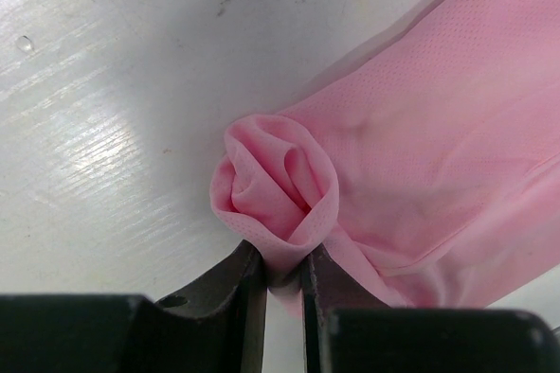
Operator: How far does the hand have to reach forward to get level with the pink cloth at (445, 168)?
Robot: 0.030 m.
Operator: What's the sideways correction so the jaws line up with the pink cloth?
Robot: Right: 0.069 m.
